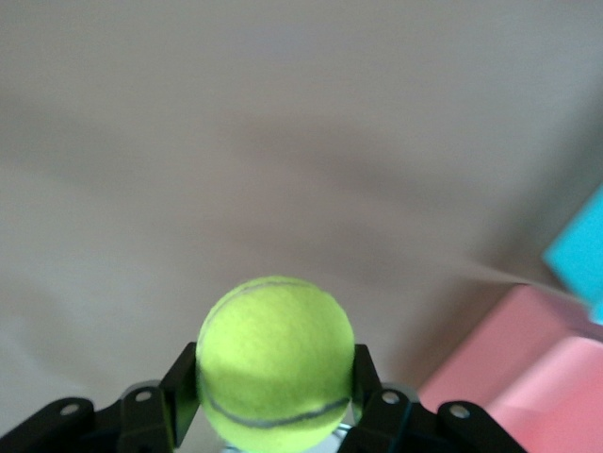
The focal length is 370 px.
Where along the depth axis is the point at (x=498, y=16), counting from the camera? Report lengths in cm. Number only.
35.3

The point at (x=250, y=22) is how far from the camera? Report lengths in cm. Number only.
33.8

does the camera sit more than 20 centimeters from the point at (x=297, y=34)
yes

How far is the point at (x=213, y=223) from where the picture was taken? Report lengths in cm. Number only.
42.8

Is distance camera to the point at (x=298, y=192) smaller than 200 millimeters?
no

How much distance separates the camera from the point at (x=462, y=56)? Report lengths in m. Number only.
0.369

